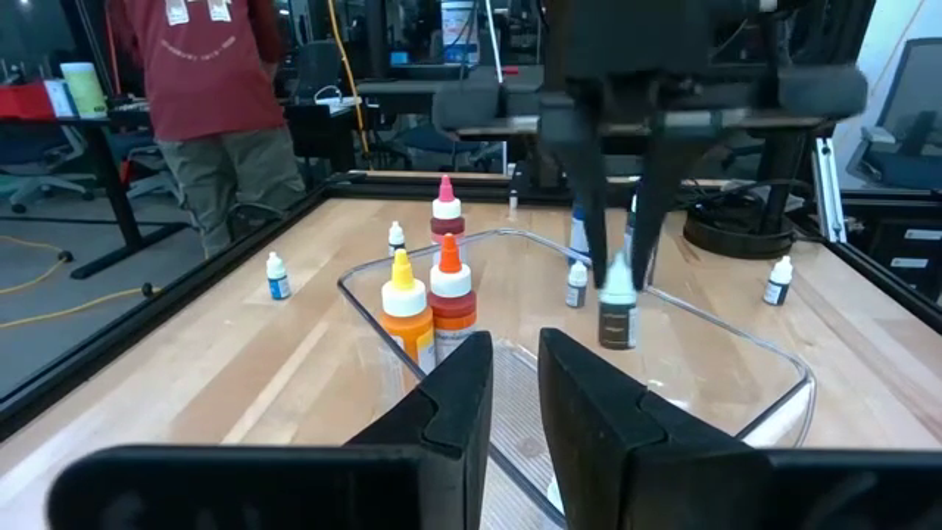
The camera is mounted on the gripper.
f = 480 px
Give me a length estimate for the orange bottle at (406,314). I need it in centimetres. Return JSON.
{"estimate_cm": 7.0}
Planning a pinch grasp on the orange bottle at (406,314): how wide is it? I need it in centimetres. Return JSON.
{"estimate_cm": 3.1}
